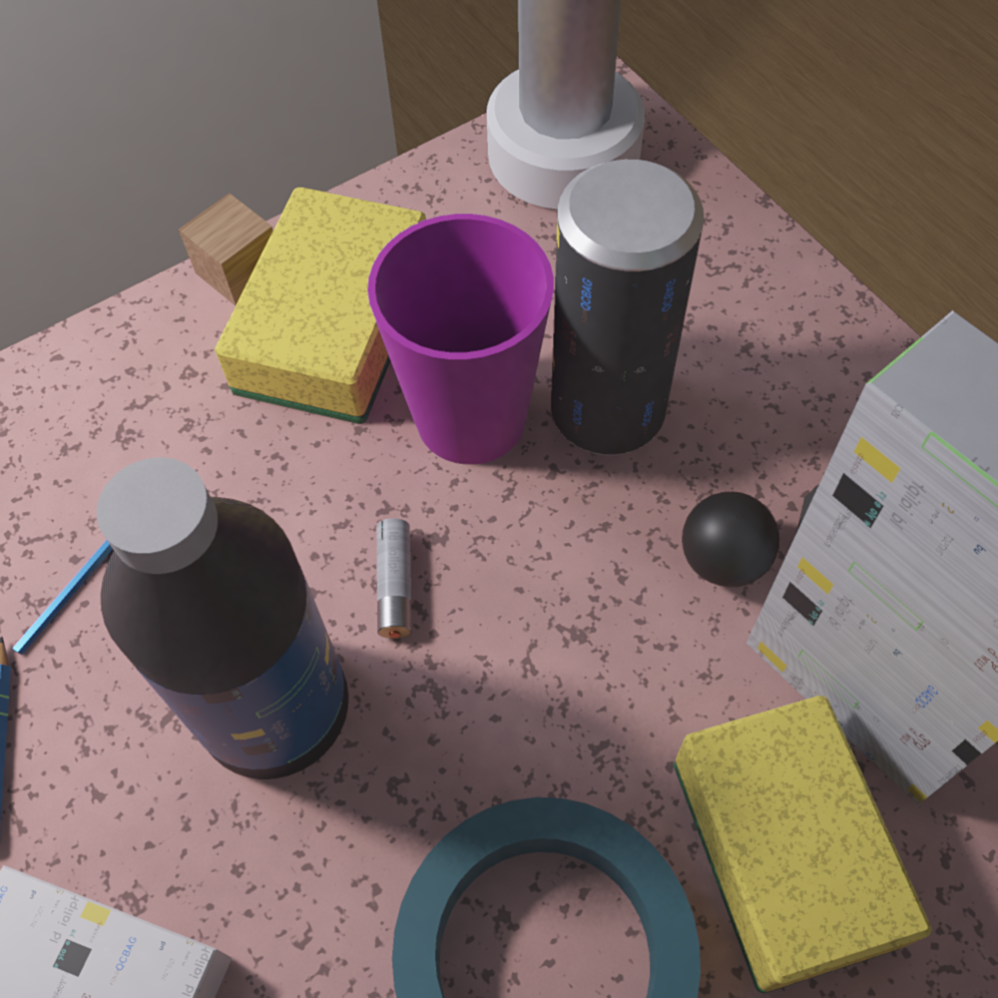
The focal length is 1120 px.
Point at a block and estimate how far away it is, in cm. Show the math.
Location: (226, 245)
Endpoints: (200, 276), (252, 211)
Size in the image = sqrt((252 - 200)^2 + (276 - 211)^2) = 83 px
Physical size: about 4.2 cm
Distance from the camera = focal length * physical size / size in the image = 1120 * 4.2 / 83 = 56.7 cm
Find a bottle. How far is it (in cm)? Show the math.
Location: (220, 620)
Endpoints: (144, 679), (294, 551)
Size in the image = sqrt((294 - 144)^2 + (679 - 551)^2) = 197 px
Physical size: about 6.0 cm
Distance from the camera = focal length * physical size / size in the image = 1120 * 6.0 / 197 = 34.1 cm
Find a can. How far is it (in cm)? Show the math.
Location: (621, 301)
Endpoints: (555, 294), (683, 319)
Size in the image = sqrt((683 - 555)^2 + (319 - 294)^2) = 130 px
Physical size: about 5.1 cm
Distance from the camera = focal length * physical size / size in the image = 1120 * 5.1 / 130 = 43.9 cm
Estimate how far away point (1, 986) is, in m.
0.38
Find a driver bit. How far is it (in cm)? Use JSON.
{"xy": [63, 598], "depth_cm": 47.4}
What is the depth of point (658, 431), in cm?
50.6
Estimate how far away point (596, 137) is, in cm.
55.6
